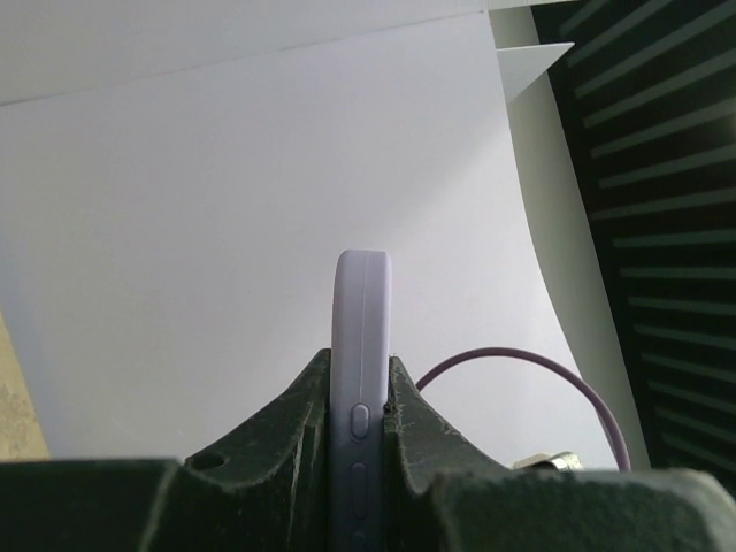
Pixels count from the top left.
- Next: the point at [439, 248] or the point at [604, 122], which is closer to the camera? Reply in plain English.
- The point at [439, 248] is nearer.
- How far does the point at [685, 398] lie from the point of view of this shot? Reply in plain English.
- Maybe 2.32m.
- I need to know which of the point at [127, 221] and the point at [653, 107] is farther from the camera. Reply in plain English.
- The point at [653, 107] is deeper.
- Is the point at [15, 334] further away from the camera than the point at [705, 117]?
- No.
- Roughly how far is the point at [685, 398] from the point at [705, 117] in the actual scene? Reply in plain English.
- They're about 1.32m apart.
